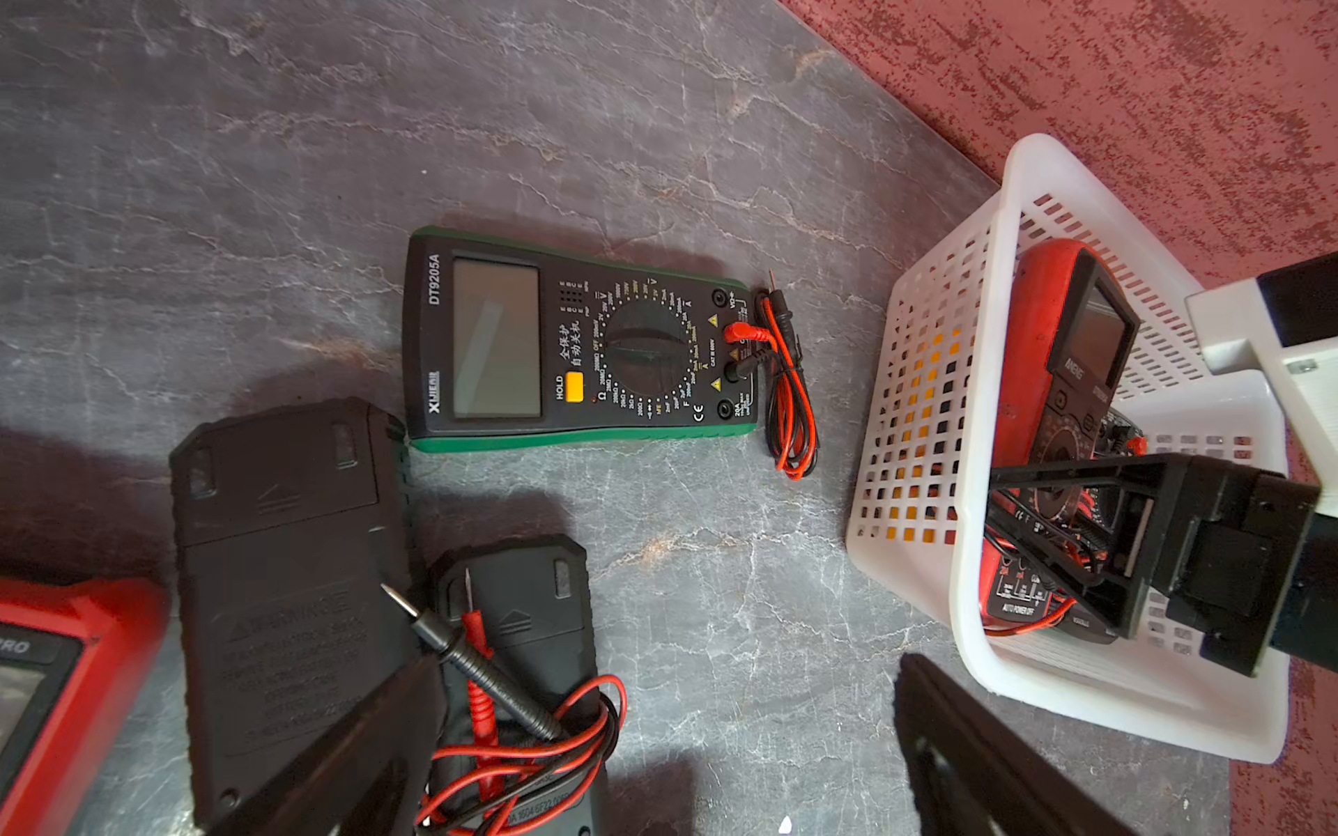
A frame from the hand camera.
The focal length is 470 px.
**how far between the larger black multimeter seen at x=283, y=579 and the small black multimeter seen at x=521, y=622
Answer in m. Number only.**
0.079

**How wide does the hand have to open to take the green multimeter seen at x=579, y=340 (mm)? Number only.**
78

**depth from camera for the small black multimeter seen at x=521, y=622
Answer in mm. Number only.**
184

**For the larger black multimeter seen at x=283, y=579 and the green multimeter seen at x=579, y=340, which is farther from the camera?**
green multimeter

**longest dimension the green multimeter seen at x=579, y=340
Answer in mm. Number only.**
150

